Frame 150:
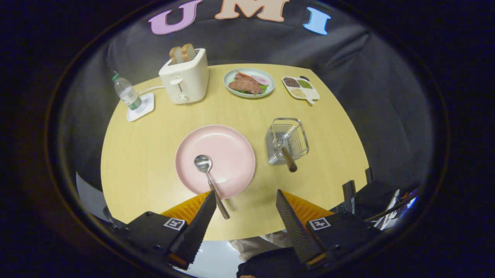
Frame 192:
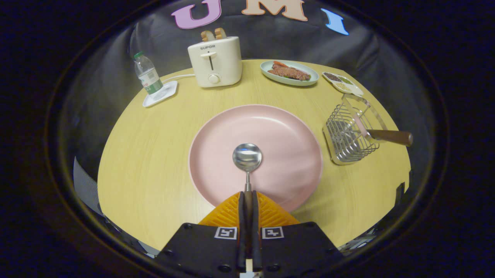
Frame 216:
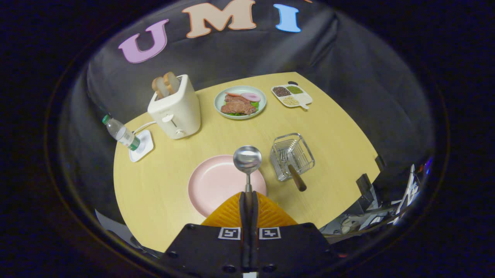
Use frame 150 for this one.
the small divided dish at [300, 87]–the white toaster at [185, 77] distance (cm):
47
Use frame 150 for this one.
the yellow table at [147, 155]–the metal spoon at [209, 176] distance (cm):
22
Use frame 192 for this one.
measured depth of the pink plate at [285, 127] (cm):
22
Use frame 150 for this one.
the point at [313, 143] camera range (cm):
39
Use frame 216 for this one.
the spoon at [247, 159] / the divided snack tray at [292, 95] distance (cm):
48
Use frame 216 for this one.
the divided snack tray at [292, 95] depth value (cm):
51
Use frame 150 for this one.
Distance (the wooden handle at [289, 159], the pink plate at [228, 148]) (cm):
17
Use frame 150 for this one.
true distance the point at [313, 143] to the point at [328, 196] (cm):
21
